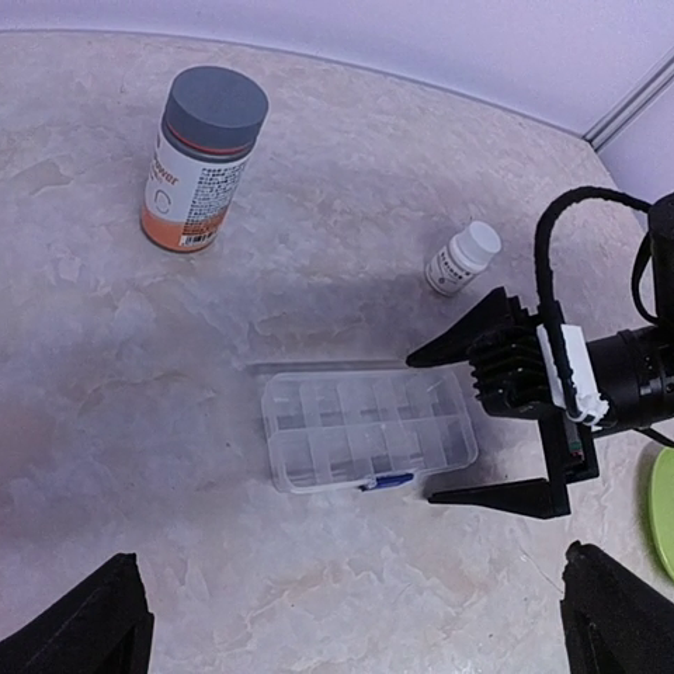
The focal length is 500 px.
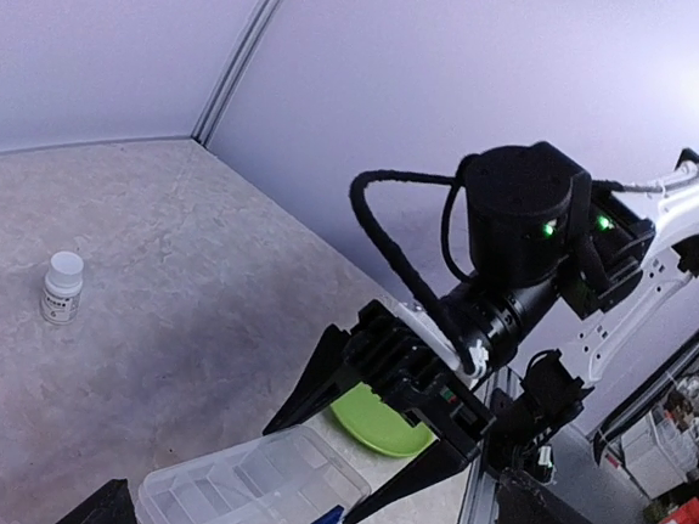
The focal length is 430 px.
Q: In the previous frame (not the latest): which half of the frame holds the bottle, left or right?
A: Right
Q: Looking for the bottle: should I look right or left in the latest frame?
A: Left
